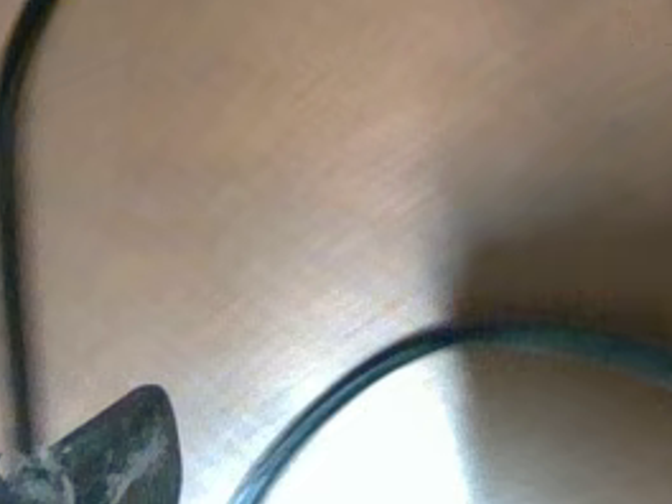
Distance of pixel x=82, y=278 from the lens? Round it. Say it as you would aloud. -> Eighteen centimetres
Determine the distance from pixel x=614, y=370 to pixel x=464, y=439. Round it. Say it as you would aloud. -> Three centimetres
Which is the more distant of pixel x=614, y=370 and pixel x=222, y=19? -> Pixel x=222, y=19
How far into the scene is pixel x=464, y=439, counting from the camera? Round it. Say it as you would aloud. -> Fifteen centimetres
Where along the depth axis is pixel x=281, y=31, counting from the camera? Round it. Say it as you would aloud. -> Seventeen centimetres
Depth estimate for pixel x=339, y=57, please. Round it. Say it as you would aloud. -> Sixteen centimetres
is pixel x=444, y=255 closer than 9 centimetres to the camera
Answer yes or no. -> No
